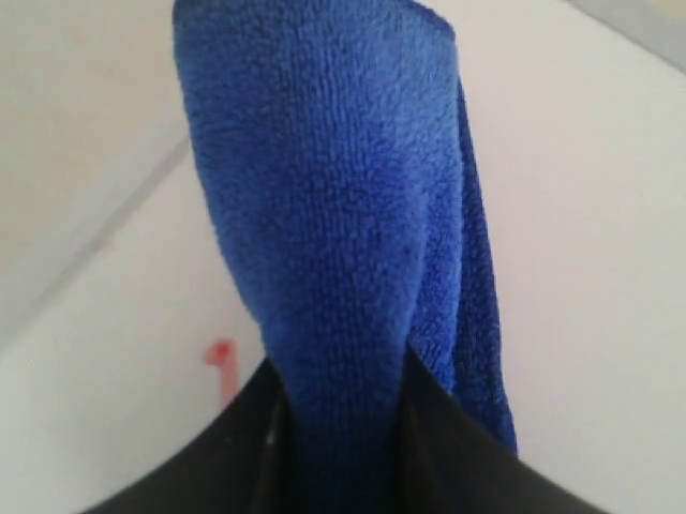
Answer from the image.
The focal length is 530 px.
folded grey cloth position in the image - Not in the image
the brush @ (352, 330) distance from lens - Brush not found
